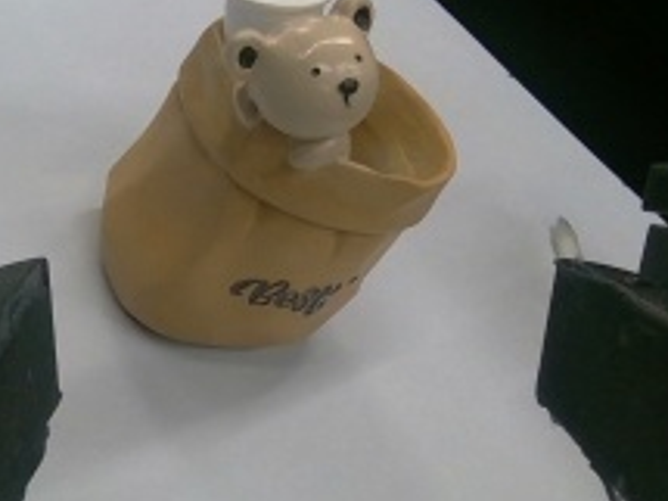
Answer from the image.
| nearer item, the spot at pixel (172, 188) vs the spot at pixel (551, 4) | the spot at pixel (172, 188) |
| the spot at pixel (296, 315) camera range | 195 mm |
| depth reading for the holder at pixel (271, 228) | 168 mm |
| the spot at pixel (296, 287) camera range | 185 mm |
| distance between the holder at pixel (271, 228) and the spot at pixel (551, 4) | 1150 mm |
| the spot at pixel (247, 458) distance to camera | 183 mm |
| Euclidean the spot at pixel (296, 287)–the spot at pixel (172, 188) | 43 mm |
